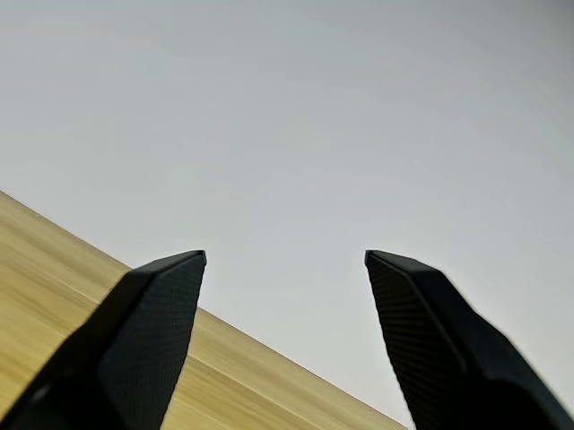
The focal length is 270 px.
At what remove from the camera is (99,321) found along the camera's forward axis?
0.06 meters

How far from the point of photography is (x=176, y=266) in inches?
3.07

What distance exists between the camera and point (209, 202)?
0.52 m

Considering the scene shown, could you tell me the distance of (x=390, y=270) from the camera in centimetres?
7.8

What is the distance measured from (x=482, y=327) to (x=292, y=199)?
0.48 metres

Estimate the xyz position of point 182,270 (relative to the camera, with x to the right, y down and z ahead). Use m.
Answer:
(-0.031, 0.012, 0.082)

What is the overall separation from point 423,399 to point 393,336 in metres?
0.02

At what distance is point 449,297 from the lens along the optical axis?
6.2 centimetres

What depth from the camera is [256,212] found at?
52.6 cm

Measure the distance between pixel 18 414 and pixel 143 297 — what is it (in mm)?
27

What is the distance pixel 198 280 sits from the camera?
0.10 m

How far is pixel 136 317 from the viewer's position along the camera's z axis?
6.0 centimetres

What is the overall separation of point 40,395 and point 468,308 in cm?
8.4

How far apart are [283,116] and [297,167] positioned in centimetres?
10.2

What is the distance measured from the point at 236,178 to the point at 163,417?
1.555 ft

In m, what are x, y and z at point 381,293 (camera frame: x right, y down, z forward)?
(0.031, 0.020, 0.088)

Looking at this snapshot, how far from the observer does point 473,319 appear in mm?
59

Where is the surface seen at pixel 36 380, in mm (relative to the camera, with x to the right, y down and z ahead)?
(-44, 26, 47)
